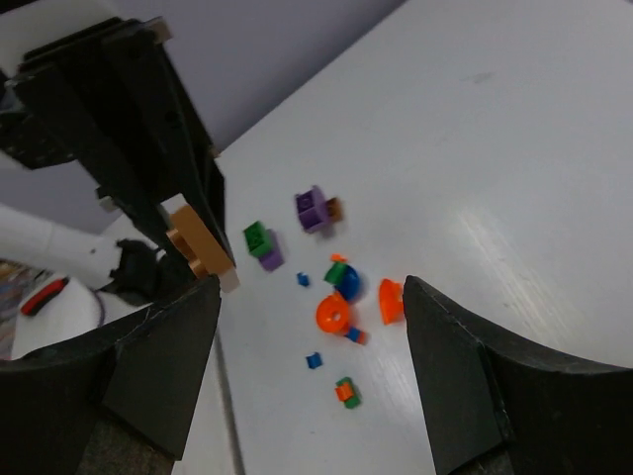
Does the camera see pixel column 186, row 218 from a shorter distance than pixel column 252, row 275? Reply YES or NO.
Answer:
YES
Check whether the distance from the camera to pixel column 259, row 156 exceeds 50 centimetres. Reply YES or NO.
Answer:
YES
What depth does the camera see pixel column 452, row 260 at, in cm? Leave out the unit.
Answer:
45.6
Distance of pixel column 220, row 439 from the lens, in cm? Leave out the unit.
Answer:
52.0
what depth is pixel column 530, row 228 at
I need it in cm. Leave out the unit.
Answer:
42.4
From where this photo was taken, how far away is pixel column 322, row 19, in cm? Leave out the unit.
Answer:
70.0
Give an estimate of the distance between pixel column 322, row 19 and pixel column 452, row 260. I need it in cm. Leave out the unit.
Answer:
51.0
